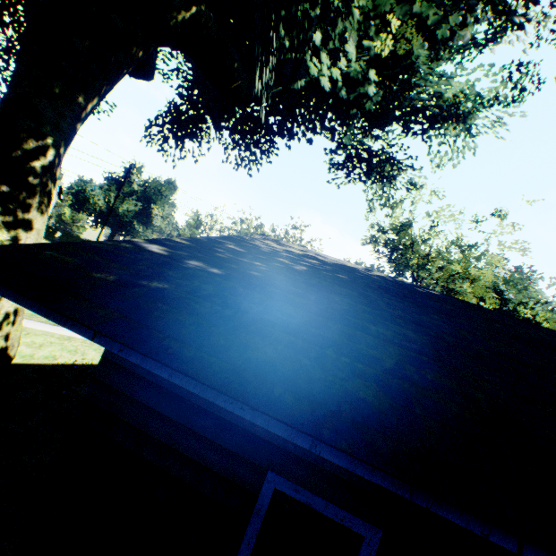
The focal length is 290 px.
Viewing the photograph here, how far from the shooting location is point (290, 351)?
2074 mm

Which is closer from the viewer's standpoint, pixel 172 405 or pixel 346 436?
pixel 346 436

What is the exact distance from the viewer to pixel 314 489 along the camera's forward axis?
2.52m

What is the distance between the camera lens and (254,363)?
1783mm

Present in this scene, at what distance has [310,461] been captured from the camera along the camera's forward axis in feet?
8.40

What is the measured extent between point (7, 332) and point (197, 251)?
868 cm

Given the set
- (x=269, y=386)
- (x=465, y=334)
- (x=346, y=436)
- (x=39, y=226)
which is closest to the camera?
(x=346, y=436)

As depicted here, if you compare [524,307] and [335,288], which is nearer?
[335,288]

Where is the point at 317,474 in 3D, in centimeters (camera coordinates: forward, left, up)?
(253, -35, -173)

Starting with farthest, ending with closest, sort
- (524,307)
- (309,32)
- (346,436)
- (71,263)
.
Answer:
(524,307) > (309,32) > (71,263) > (346,436)

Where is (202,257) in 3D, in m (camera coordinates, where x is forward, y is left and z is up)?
(3.93, 1.03, 0.28)

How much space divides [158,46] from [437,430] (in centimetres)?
1462

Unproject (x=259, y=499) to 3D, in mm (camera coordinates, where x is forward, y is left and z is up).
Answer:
(2573, 169, -1984)

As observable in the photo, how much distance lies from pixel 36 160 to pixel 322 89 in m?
13.3

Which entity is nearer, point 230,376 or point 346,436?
point 346,436

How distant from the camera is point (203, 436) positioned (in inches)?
109

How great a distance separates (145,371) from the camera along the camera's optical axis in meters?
2.98

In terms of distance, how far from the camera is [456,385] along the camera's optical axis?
7.65 ft

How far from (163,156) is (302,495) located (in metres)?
26.8

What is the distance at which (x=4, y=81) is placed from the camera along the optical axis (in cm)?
1379

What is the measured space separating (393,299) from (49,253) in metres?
4.69

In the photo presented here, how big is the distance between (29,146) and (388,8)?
10.3 meters

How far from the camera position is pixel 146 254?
130 inches
